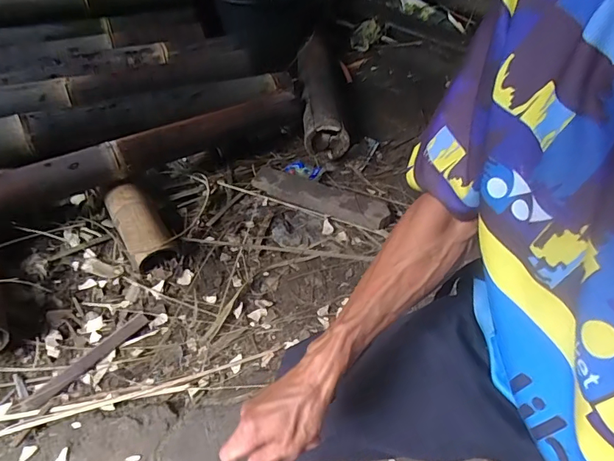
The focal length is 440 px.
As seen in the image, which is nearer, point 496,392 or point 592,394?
point 592,394

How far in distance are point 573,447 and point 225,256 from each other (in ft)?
2.039

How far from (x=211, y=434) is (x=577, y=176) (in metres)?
0.534

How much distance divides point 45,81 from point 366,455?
2.821ft

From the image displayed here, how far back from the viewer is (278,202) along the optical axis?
921mm

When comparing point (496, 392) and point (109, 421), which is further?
point (109, 421)

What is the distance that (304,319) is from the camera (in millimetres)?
738

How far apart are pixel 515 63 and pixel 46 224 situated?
0.785m

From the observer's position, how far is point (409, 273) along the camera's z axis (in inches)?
15.47

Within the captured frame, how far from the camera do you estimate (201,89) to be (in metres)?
0.934

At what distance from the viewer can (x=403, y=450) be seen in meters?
0.482

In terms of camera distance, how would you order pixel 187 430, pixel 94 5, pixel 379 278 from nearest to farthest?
pixel 379 278 → pixel 187 430 → pixel 94 5

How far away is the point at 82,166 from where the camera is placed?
75.1cm

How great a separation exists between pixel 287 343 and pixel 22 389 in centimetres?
38.8

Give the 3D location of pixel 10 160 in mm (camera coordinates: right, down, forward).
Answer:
(-540, -127, 795)

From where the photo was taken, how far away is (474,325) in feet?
1.554

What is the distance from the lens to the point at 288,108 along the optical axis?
96.8 centimetres

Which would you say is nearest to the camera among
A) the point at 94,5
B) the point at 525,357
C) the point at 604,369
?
the point at 604,369

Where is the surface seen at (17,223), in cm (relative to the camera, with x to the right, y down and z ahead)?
(-48.9, -1.2, 73.7)

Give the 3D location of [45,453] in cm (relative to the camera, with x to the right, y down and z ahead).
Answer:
(-33.6, 28.7, 56.1)

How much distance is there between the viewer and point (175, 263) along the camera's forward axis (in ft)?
2.552

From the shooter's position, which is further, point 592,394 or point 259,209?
point 259,209

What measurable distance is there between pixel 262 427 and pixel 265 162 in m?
0.706
